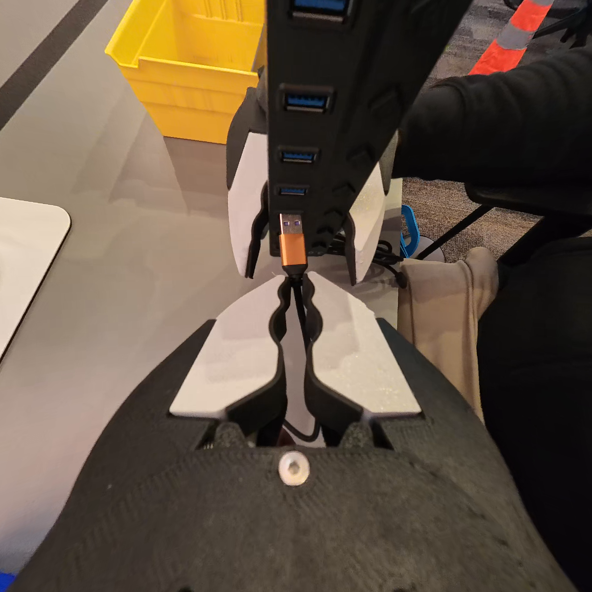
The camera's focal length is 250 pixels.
The distance between the lens and the surface at (182, 144) is 36.0 cm.
From the look of it, the surface at (15, 38) is 41.2 cm from the camera.
From the surface at (15, 38) to the surface at (454, 97) it is 68.2 cm.
In this image, the depth of the surface at (454, 97) is roughly 22.1 cm.
The range from the camera to the surface at (408, 401) is 6.5 cm.
